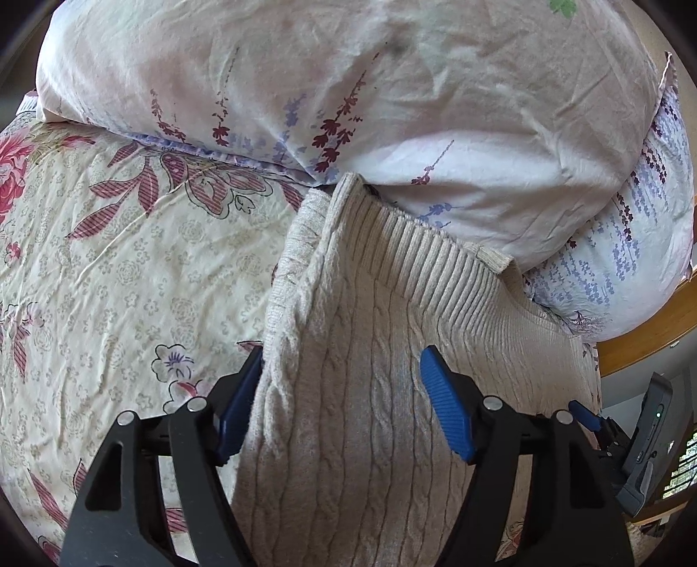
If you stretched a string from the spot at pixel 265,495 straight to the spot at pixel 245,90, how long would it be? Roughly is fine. approx. 6 inches
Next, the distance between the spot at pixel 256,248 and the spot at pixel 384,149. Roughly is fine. approx. 3 inches
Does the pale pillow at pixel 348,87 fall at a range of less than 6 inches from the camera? yes
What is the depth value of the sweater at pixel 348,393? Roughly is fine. approx. 4 inches
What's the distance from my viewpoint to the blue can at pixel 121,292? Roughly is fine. no blue can in this image
